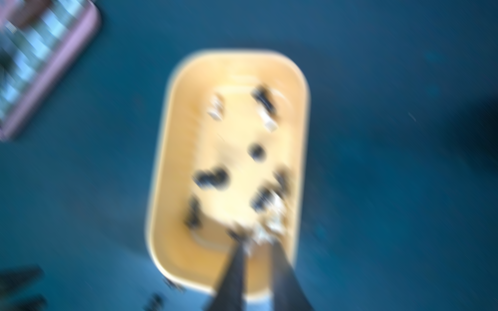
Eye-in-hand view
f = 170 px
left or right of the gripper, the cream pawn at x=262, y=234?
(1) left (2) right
(2) right
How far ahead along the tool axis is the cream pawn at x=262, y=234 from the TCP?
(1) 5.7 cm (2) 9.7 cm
(2) 9.7 cm
